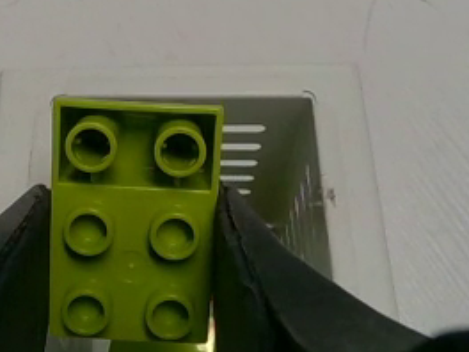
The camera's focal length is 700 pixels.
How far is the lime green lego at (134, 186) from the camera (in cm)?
13.9
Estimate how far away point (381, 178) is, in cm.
33.0
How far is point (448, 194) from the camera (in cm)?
32.6
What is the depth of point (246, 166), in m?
0.241
